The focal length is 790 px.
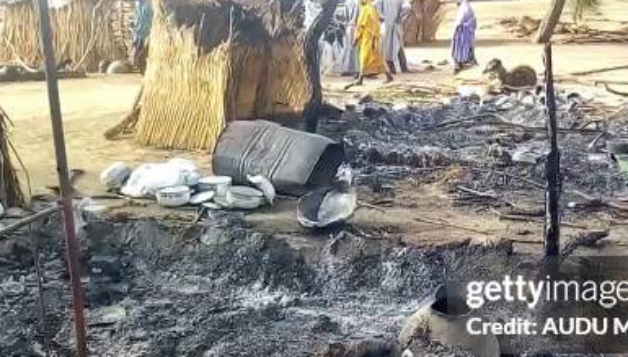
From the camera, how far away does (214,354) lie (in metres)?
3.92

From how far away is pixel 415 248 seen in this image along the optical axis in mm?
5024

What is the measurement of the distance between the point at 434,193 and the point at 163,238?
244 centimetres

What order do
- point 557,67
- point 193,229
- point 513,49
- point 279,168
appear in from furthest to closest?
point 513,49
point 557,67
point 279,168
point 193,229

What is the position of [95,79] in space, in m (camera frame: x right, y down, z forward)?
(-4.00, -1.82, 14.76)

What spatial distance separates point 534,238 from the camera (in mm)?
5430

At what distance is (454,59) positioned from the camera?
14.5 m

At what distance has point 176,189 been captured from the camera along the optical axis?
249 inches

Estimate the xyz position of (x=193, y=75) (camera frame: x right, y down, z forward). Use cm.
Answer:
(-130, -111, 866)

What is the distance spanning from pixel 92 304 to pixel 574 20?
1723cm

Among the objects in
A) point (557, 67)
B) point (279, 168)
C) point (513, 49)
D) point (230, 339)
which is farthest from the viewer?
point (513, 49)

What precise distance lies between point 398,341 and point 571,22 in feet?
59.8

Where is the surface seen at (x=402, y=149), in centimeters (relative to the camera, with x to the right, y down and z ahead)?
(91, -30, 811)

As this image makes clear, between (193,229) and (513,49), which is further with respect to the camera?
(513,49)

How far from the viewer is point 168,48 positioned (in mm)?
8757

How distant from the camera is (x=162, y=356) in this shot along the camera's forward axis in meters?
3.93

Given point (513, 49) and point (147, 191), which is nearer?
point (147, 191)

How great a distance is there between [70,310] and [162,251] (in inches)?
37.0

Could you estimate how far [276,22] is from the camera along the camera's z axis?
9.04 meters

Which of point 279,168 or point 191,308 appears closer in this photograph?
point 191,308

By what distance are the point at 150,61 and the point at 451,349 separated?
6.54 metres

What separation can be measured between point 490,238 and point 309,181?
6.95ft

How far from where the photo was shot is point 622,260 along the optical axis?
5009 mm
